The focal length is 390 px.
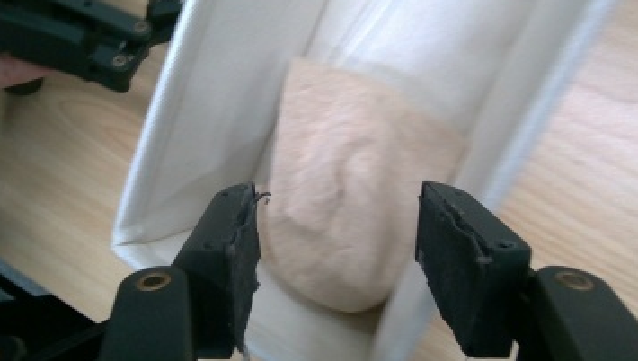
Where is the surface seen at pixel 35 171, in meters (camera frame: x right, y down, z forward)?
(-0.196, -0.006, 0.263)

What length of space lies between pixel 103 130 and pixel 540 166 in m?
0.254

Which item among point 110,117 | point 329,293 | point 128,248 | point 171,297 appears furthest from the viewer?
point 110,117

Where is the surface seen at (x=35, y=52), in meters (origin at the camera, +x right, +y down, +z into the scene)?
(-0.125, -0.056, 0.169)

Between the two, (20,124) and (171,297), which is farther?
(20,124)

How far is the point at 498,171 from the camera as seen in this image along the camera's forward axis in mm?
103

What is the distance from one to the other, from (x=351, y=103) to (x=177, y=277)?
0.399 ft

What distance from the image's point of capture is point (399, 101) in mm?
175

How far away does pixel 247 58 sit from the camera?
6.34 inches

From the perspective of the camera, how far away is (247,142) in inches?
7.64

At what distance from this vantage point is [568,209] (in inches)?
7.51

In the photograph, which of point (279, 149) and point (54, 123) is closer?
point (279, 149)

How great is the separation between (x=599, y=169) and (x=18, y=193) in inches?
13.91

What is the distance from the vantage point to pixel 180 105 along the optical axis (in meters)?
0.135

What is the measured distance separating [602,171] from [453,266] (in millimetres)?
150

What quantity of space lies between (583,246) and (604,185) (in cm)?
3.1

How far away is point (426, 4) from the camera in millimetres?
193

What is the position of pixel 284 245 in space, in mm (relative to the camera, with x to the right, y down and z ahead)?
(-15, 28, 170)

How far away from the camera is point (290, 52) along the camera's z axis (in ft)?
0.636

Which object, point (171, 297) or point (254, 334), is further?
point (254, 334)

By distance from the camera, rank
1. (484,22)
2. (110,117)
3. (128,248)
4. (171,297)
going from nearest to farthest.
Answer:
(171,297), (128,248), (484,22), (110,117)

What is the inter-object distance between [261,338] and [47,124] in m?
0.223

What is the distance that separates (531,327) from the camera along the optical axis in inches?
2.68
